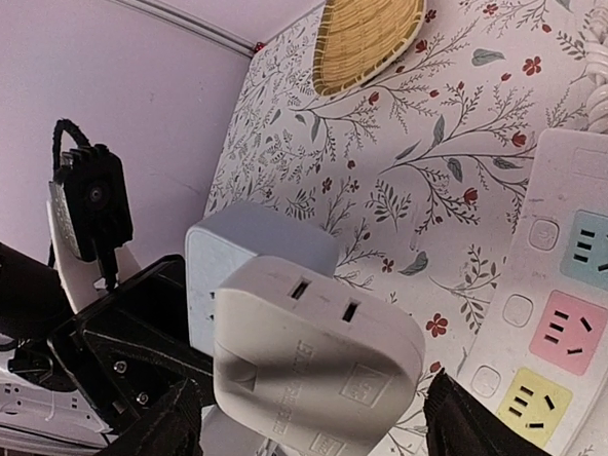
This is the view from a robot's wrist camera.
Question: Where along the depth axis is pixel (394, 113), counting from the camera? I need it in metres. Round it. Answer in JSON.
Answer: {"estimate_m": 0.31}

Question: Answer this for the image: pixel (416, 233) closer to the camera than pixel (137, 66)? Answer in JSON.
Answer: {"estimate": true}

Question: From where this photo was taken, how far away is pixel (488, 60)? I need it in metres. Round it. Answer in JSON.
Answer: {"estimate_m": 0.23}

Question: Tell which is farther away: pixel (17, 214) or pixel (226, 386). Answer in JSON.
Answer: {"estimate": "pixel (17, 214)"}

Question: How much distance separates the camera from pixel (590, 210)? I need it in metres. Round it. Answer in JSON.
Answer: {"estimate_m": 0.13}

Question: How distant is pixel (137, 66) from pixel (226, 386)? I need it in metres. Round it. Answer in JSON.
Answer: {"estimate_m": 0.75}

